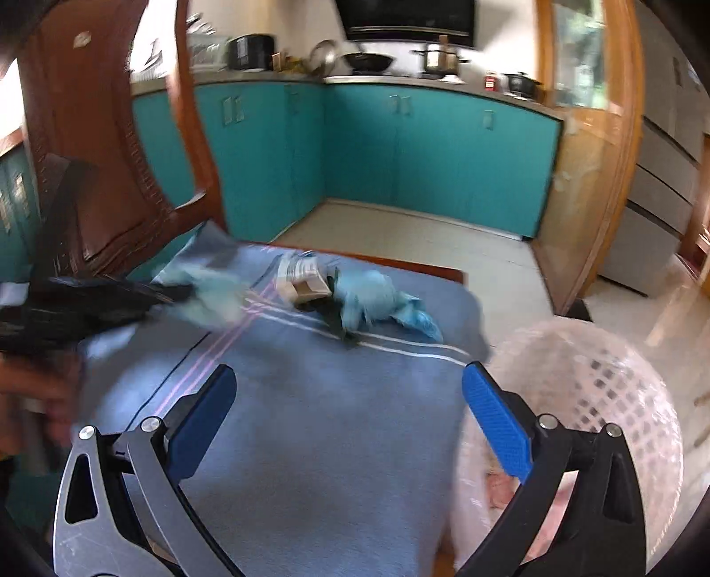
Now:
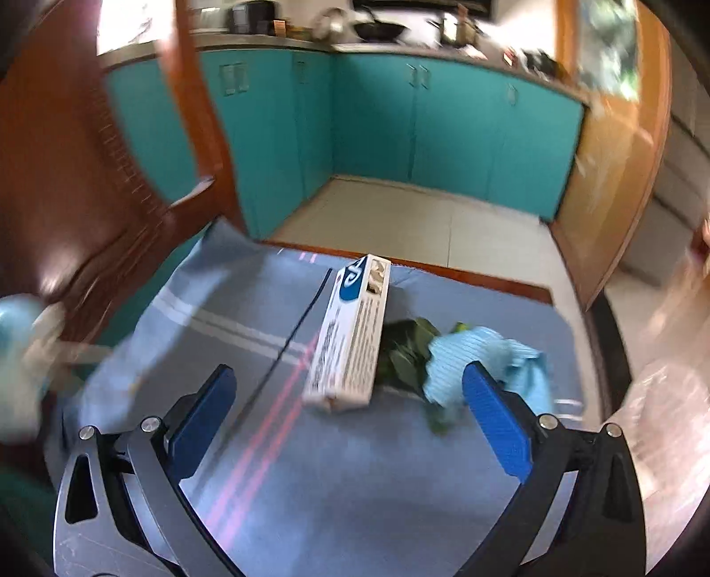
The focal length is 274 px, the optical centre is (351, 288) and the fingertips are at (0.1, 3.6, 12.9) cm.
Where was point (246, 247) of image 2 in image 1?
[226, 243]
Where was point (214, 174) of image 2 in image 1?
[207, 188]
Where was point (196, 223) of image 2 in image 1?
[192, 222]
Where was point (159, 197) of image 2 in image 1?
[167, 201]
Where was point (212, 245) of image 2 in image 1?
[202, 240]
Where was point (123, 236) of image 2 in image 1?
[141, 224]
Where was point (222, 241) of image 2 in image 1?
[210, 237]
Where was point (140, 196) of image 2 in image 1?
[155, 199]
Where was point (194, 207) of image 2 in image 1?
[191, 210]
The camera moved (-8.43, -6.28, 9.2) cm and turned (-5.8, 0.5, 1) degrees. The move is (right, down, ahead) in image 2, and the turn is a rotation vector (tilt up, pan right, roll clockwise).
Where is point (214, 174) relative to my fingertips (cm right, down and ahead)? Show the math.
Match in image 1: (207, 188)
Lens distortion: too large to triangulate
Depth by eye ≈ 26.7 cm
Right of the camera ≈ -15.8 cm
Down from the camera ≈ -13.1 cm
From the fingertips = (right, down, depth) - fingertips = (-15.8, -13.1, 26.7) - (0.1, 3.6, 12.9) = (-15.9, -16.7, 13.8) cm
Is that point where the fingertips would close? no
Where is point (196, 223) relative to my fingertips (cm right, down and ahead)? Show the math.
Match in image 1: (192, 222)
Lens distortion: too large to triangulate
Depth by eye ≈ 25.3 cm
Right of the camera ≈ -16.5 cm
Down from the camera ≈ -7.0 cm
From the fingertips = (right, down, depth) - fingertips = (-16.5, -7.0, 25.3) - (0.1, 3.6, 12.9) = (-16.6, -10.6, 12.4) cm
Is that point where the fingertips would close? no
